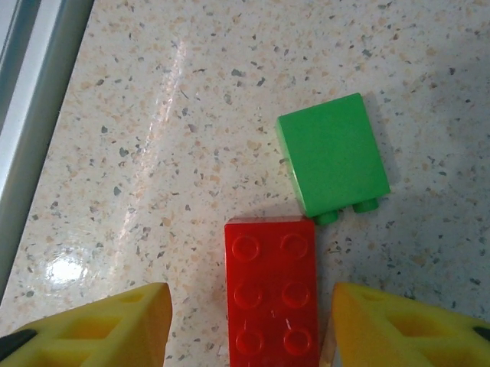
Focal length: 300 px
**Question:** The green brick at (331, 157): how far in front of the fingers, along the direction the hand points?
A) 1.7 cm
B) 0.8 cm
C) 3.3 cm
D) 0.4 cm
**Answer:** C

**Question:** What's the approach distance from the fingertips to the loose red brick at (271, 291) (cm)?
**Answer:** 0.9 cm

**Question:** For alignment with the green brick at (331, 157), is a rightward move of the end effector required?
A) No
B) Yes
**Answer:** B

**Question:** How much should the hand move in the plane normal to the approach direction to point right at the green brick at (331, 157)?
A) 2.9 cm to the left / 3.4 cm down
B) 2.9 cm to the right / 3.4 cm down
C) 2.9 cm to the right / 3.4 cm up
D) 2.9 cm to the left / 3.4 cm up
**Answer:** C

